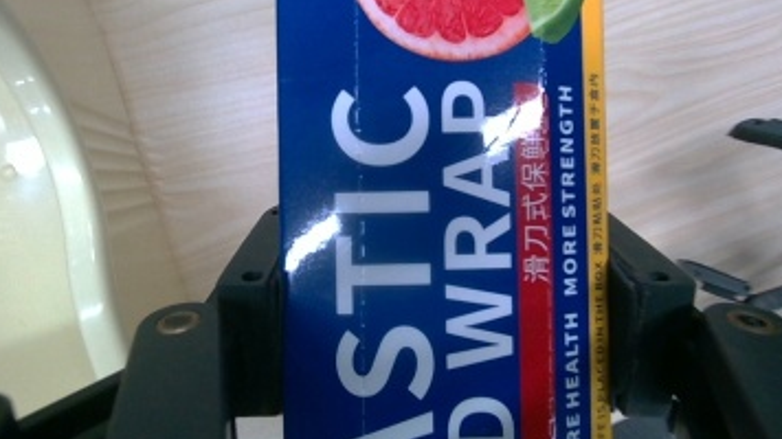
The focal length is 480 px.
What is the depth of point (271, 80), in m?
0.295
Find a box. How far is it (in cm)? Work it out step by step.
Position in the image: (440, 80)
Edge pixels: (283, 205), (606, 200)
Size in pixels = √((606 - 283)² + (205 - 200)²) = 323 px
Real size ≈ 5.3 cm
Depth = focal length × real size / size in pixels = 480 × 5.3 / 323 = 7.9 cm
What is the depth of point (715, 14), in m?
0.366
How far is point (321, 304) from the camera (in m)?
0.077
